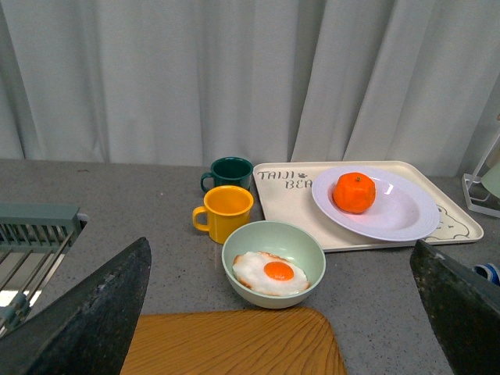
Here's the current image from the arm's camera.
The orange is approximately seven centimetres in width.
In camera coordinates, the plate has a depth of fifty-seven centimetres.
